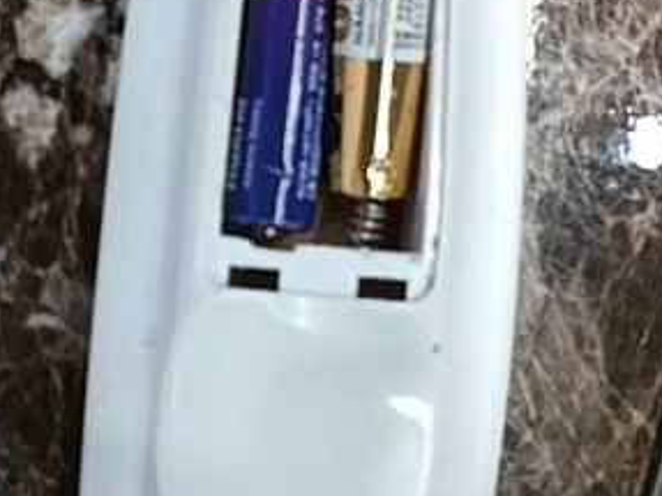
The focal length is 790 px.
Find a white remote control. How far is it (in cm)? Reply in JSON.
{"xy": [303, 404], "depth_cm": 7.9}
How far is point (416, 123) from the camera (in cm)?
8.5
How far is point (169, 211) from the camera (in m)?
0.08
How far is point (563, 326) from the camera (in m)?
0.10
